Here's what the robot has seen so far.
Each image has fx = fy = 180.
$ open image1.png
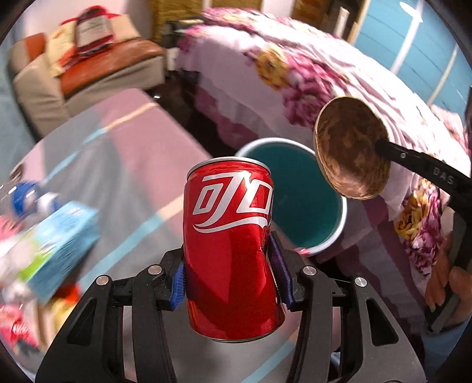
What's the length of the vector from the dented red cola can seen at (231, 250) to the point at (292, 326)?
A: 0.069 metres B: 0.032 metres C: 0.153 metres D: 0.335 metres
C

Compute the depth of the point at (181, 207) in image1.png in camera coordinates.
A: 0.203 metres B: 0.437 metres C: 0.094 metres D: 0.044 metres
A

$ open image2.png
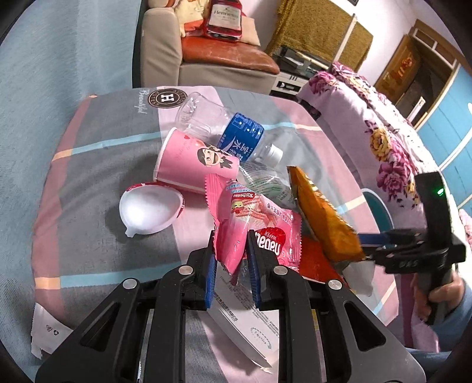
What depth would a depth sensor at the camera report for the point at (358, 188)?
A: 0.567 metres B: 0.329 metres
B

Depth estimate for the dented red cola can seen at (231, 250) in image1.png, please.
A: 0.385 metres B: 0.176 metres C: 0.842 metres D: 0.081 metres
D

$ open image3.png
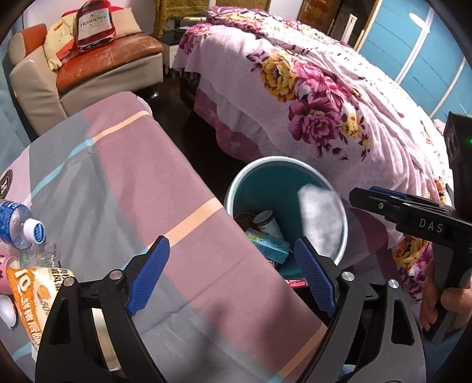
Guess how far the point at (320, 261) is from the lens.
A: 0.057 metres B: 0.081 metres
B

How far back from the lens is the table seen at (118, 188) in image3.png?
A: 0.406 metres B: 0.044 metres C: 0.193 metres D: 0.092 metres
C

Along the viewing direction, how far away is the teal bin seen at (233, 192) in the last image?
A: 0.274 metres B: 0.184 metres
A

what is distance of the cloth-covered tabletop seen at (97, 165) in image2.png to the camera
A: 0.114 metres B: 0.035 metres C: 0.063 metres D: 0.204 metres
D

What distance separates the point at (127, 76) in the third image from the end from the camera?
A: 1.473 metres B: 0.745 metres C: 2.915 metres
B

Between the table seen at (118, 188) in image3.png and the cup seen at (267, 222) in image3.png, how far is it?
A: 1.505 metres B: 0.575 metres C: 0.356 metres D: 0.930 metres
C

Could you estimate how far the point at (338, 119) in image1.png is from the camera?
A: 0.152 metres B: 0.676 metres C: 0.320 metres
A

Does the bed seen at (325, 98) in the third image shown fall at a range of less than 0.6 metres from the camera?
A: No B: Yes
B

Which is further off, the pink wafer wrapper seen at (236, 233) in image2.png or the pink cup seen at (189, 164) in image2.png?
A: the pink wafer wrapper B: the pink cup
B

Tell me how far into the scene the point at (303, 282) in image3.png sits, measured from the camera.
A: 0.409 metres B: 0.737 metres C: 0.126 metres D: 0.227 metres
D

